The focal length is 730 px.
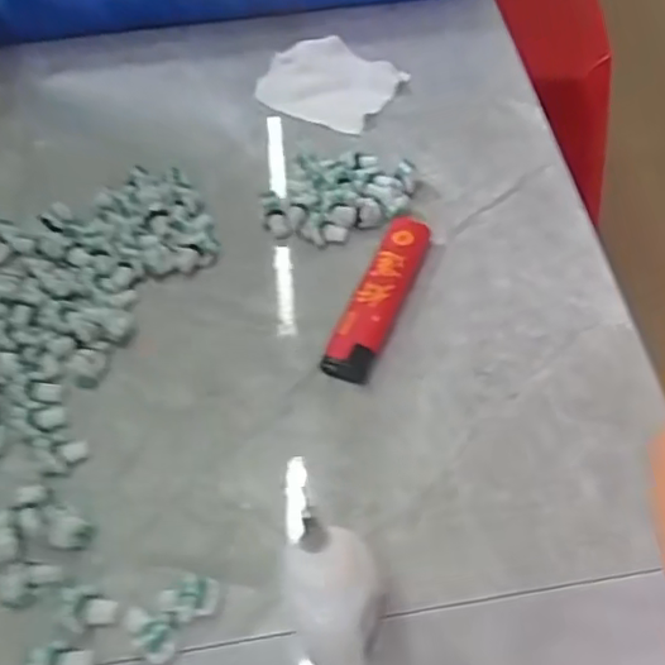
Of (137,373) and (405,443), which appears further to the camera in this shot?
(137,373)

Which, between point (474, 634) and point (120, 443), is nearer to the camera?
point (474, 634)

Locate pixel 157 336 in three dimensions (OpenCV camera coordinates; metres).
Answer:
(-0.071, 0.002, 0.301)

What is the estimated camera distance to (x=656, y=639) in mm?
213

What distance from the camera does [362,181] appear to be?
1.064 feet

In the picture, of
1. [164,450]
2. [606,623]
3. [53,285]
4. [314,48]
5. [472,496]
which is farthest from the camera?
[314,48]

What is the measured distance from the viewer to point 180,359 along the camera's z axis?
0.294 metres

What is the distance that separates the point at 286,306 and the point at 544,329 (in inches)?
4.12

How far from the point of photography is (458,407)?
0.264 meters

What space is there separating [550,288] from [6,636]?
0.230 meters

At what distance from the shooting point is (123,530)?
255mm

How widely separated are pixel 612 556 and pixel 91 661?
0.165 meters

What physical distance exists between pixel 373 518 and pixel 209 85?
0.846 ft

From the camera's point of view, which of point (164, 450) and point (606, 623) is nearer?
point (606, 623)

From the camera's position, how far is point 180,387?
0.941 ft

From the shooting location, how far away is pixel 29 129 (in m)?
0.391

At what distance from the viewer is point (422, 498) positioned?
248 millimetres

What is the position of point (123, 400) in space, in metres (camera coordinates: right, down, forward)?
(-0.080, 0.026, 0.287)

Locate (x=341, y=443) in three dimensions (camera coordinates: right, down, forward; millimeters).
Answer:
(4, 40, 263)

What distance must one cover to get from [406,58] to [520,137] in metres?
0.088

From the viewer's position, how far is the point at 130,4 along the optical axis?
416 millimetres

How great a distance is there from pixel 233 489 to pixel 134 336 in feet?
0.271

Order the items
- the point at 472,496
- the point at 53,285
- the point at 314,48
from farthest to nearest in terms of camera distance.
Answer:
the point at 314,48
the point at 53,285
the point at 472,496
